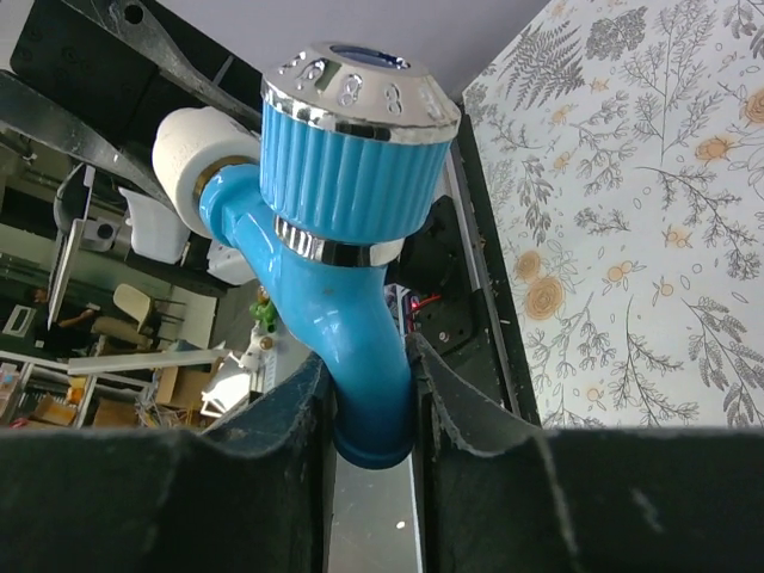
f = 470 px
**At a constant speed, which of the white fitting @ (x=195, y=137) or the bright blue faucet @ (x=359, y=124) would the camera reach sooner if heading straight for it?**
The bright blue faucet

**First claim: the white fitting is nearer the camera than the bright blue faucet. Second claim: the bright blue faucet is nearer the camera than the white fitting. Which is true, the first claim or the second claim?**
The second claim

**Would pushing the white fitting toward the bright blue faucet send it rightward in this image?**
Yes

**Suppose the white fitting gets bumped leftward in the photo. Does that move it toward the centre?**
No

